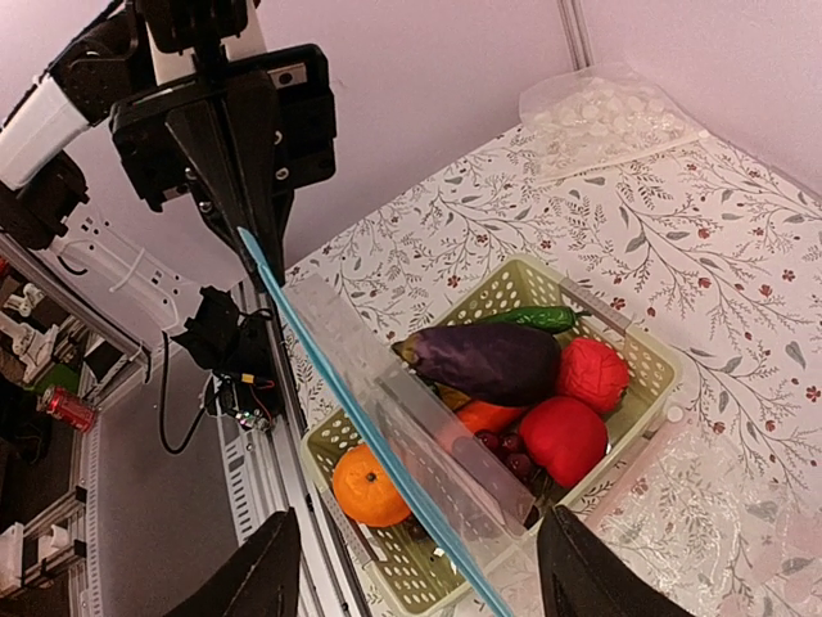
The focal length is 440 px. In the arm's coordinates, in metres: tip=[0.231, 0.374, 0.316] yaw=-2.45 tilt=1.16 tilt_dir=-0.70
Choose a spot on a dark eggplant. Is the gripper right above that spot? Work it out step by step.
Dark eggplant: pixel (497, 363)
Where the gripper would land: (558, 575)
Gap right in the image ≈ -0.014 m
Gap up in the image ≈ 0.166 m
Image right, in the arm's axes = (cos(yaw), sin(yaw)) = (cos(-2.45), sin(-2.45)) = (-0.770, -0.638)
Image up, in the arm's axes = (-sin(yaw), cos(yaw)) = (0.638, -0.770)
Move = gap right × image right + gap up × image up = -0.014 × (-0.770, -0.638) + 0.166 × (0.638, -0.770) = (0.117, -0.119) m
Goal = tip + move = (0.231, 0.374) + (0.117, -0.119) = (0.348, 0.255) m
Length of the move = √(0.117² + (-0.119)²) = 0.167 m
Lined up (within 0.02 m)? 0.167 ≥ 0.02, so no
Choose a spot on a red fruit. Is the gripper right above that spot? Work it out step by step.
Red fruit: pixel (563, 431)
Where the gripper would land: (558, 575)
Gap right in the image ≈ 0.026 m
Gap up in the image ≈ 0.105 m
Image right, in the arm's axes = (cos(yaw), sin(yaw)) = (cos(-2.45), sin(-2.45)) = (-0.770, -0.638)
Image up, in the arm's axes = (-sin(yaw), cos(yaw)) = (0.638, -0.770)
Move = gap right × image right + gap up × image up = 0.026 × (-0.770, -0.638) + 0.105 × (0.638, -0.770) = (0.047, -0.097) m
Goal = tip + move = (0.231, 0.374) + (0.047, -0.097) = (0.278, 0.277) m
Length of the move = √(0.047² + (-0.097)²) = 0.108 m
Lined up (within 0.02 m)? 0.108 ≥ 0.02, so no
